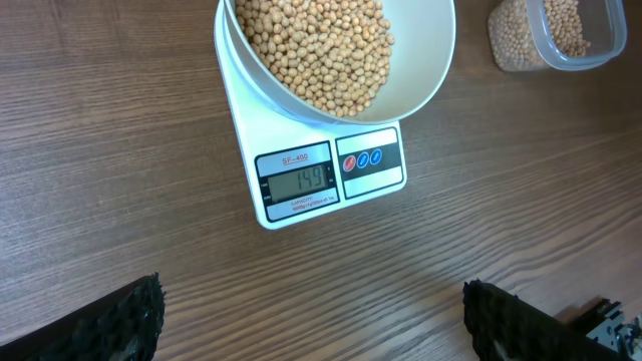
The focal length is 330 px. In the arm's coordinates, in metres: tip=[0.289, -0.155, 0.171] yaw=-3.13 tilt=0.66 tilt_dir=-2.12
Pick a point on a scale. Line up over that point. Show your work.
Scale: pixel (322, 165)
Spot straight below the gripper: (234, 240)
Offset right in the image ≈ 0.069 m
Offset up in the image ≈ 0.063 m
Image right, in the arm's axes = (cos(yaw), sin(yaw)) = (cos(-3.13), sin(-3.13)) = (-1.000, -0.012)
Image up, in the arm's axes = (-sin(yaw), cos(yaw)) = (0.012, -1.000)
Move = offset right × image right + offset up × image up = 0.069 × (-1.000, -0.012) + 0.063 × (0.012, -1.000) = (-0.068, -0.064) m
New position = tip + move = (0.289, -0.155) + (-0.068, -0.064) = (0.221, -0.219) m
Length of the move = √((-0.068)² + (-0.064)²) = 0.093 m
Already lined up (within 0.02 m)? 0.093 ≥ 0.02, so no
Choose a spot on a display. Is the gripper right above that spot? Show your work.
Display: pixel (295, 184)
Spot straight below the gripper: (234, 240)
Offset right in the image ≈ 0.046 m
Offset up in the image ≈ 0.046 m
Image right, in the arm's axes = (cos(yaw), sin(yaw)) = (cos(-3.13), sin(-3.13)) = (-1.000, -0.012)
Image up, in the arm's axes = (-sin(yaw), cos(yaw)) = (0.012, -1.000)
Move = offset right × image right + offset up × image up = 0.046 × (-1.000, -0.012) + 0.046 × (0.012, -1.000) = (-0.045, -0.047) m
New position = tip + move = (0.289, -0.155) + (-0.045, -0.047) = (0.244, -0.202) m
Length of the move = √((-0.045)² + (-0.047)²) = 0.065 m
Lined up (within 0.02 m)? 0.065 ≥ 0.02, so no
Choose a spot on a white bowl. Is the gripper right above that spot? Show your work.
White bowl: pixel (422, 18)
Spot straight below the gripper: (234, 240)
Offset right in the image ≈ 0.129 m
Offset up in the image ≈ 0.177 m
Image right, in the arm's axes = (cos(yaw), sin(yaw)) = (cos(-3.13), sin(-3.13)) = (-1.000, -0.012)
Image up, in the arm's axes = (-sin(yaw), cos(yaw)) = (0.012, -1.000)
Move = offset right × image right + offset up × image up = 0.129 × (-1.000, -0.012) + 0.177 × (0.012, -1.000) = (-0.127, -0.179) m
New position = tip + move = (0.289, -0.155) + (-0.127, -0.179) = (0.162, -0.334) m
Length of the move = √((-0.127)² + (-0.179)²) = 0.219 m
Lined up (within 0.02 m)? 0.219 ≥ 0.02, so no
